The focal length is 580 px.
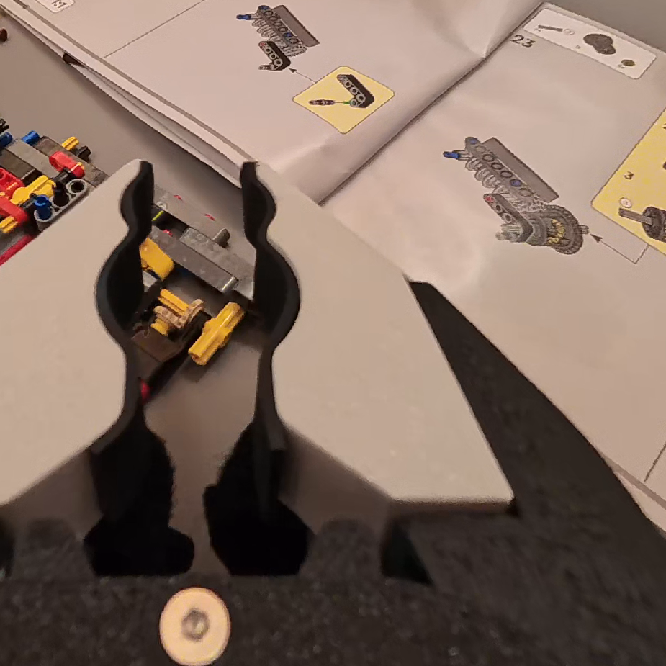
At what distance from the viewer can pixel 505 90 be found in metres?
0.263

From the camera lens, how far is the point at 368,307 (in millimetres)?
93

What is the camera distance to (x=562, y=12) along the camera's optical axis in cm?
29.0

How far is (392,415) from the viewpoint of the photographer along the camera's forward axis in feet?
0.260

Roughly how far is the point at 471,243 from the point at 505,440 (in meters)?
0.161

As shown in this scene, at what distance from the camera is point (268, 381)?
8.0 centimetres

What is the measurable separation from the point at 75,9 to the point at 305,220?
233mm

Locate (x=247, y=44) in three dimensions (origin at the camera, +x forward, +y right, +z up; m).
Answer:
(0.248, -0.040, 0.135)

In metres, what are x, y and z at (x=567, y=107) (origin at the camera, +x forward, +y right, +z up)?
(0.263, 0.097, 0.100)

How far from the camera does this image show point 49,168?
210 millimetres

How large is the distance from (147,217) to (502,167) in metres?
0.170

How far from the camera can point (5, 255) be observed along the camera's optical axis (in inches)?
7.59

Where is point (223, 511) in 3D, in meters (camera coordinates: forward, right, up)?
(0.186, -0.036, -0.052)

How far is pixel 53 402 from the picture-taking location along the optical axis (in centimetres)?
7.1

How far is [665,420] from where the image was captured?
0.216 meters
